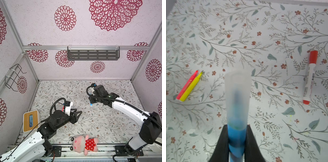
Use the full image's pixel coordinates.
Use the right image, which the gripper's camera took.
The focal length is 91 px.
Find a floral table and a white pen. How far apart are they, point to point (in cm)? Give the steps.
Floral table: pixel (248, 35), depth ≈ 33.8 cm
White pen: pixel (309, 78), depth ≈ 24.3 cm
Offset in the image plane ≈ 21.5 cm
Depth offset = 33.8 - 24.3 = 9.5 cm
Total distance = √(offset in the image plane² + depth offset²) = √(21.5² + 9.5²) = 23.5 cm
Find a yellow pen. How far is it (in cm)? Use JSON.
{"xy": [191, 88], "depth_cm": 32.6}
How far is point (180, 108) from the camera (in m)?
0.326
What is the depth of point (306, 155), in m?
0.217
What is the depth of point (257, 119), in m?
0.261
